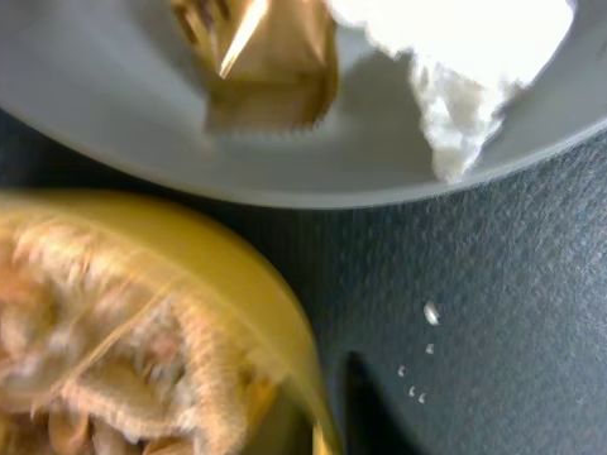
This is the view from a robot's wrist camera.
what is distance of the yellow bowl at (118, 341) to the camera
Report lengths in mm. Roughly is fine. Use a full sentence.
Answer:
The yellow bowl at (118, 341) is at a depth of 108 mm.
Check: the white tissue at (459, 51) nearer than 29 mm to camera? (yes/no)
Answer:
no
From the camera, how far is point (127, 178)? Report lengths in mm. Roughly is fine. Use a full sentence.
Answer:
The depth at point (127, 178) is 106 mm.
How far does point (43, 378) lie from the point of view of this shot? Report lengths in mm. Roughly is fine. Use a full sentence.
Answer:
Measured from the camera, point (43, 378) is 113 mm away.
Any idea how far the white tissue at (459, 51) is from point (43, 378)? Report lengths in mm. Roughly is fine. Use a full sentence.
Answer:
In the real scene, the white tissue at (459, 51) and point (43, 378) are separated by 127 mm, point to point.
